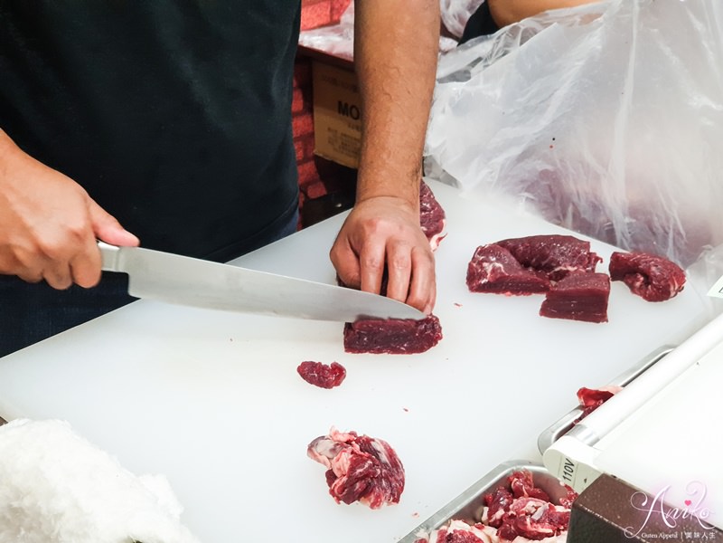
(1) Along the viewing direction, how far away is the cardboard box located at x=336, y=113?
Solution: 73.9 in
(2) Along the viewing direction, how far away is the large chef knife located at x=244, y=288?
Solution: 39.5 in
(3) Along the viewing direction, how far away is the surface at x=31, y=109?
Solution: 41.4 in
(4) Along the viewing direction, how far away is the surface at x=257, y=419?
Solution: 38.5 in
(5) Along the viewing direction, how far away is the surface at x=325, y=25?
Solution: 76.4 in
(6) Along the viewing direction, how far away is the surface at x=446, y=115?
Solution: 52.1 in
